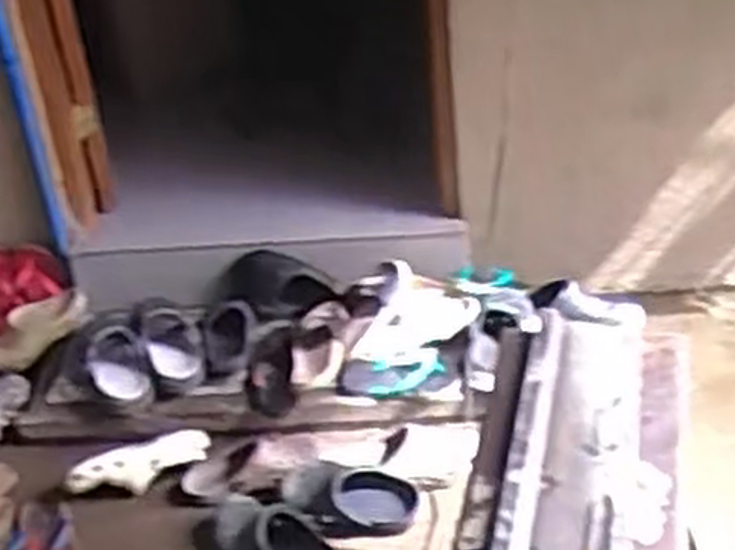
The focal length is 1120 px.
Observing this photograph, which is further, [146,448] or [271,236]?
[271,236]

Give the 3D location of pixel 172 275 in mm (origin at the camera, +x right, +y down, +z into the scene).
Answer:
(-399, 0, 2328)

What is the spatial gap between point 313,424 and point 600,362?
0.756 metres

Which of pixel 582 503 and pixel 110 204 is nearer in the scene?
pixel 582 503

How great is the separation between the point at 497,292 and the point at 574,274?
279 mm

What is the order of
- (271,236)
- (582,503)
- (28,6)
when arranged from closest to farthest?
(582,503) < (28,6) < (271,236)

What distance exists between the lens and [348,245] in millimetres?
2330

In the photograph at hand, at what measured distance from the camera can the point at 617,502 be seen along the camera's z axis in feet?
4.465

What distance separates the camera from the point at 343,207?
7.817 feet

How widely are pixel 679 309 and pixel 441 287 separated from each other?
620mm

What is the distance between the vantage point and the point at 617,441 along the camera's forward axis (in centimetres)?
142.7

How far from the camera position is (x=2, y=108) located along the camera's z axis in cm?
206.5

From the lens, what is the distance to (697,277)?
8.348 feet

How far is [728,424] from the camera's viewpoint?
215.9 centimetres

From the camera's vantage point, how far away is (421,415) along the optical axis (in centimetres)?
217.0

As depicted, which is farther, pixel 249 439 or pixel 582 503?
pixel 249 439

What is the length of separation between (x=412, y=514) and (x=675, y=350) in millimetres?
598

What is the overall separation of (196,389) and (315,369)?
240mm

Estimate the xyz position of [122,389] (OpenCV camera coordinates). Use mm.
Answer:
(-460, 214, 2152)

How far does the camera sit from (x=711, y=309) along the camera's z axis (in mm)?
2497

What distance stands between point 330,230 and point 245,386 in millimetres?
378

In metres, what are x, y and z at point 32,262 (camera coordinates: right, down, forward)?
(-0.672, -0.028, 2.294)

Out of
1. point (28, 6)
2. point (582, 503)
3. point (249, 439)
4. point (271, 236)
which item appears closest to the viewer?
point (582, 503)
